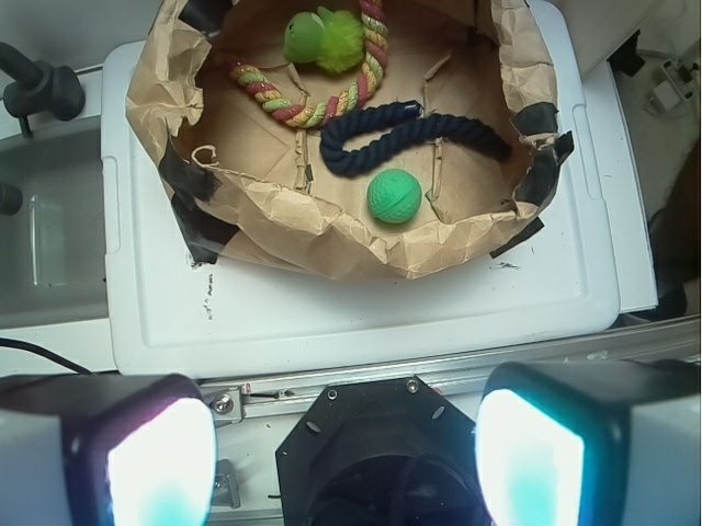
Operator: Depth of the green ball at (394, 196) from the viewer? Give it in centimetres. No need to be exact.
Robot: 27 centimetres
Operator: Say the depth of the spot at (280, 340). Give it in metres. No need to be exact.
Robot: 0.29 metres
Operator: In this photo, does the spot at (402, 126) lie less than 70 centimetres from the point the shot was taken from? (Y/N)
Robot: Y
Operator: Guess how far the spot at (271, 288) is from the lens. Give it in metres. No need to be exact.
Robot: 0.29 metres
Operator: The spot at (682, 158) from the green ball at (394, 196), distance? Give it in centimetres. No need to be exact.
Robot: 28 centimetres
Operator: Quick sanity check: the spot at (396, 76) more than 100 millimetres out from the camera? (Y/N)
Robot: Y
